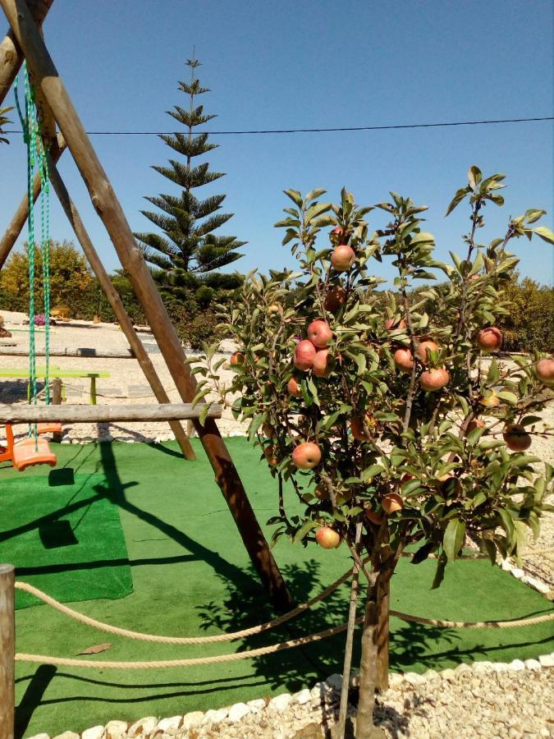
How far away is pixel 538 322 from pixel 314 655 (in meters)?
20.3

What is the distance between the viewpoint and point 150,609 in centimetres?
354

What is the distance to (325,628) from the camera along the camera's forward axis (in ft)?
11.0

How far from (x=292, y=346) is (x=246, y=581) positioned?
8.62 feet

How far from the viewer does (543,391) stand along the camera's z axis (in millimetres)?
1688

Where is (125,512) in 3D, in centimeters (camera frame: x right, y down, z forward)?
(-157, 148, 527)

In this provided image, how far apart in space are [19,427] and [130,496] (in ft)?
11.3

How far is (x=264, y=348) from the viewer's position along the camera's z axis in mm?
2094

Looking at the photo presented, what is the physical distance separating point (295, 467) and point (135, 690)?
1709 mm

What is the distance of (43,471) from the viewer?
20.9 feet

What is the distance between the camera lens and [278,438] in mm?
2152

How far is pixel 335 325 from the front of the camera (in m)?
1.82

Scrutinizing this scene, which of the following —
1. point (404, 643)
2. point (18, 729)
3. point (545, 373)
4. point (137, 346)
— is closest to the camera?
point (545, 373)

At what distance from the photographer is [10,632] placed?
1978 mm

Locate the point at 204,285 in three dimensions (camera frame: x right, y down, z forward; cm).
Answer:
(-344, -401, 2425)

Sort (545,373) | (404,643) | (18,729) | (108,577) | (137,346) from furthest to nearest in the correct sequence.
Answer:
1. (137,346)
2. (108,577)
3. (404,643)
4. (18,729)
5. (545,373)

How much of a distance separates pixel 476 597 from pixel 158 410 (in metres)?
2.80

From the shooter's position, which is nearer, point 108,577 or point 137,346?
point 108,577

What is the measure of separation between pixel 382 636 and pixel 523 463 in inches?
60.6

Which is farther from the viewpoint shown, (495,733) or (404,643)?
(404,643)

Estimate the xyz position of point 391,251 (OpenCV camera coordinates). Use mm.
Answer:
(426, -437, 1887)

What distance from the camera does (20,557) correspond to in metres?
4.12

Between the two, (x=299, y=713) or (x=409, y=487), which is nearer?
(x=409, y=487)
